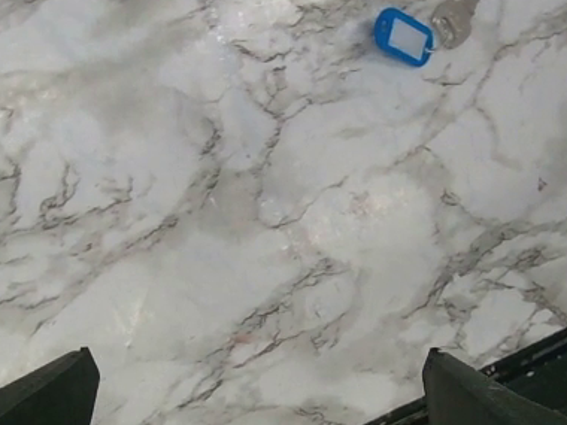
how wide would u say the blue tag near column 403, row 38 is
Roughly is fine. 23 mm.
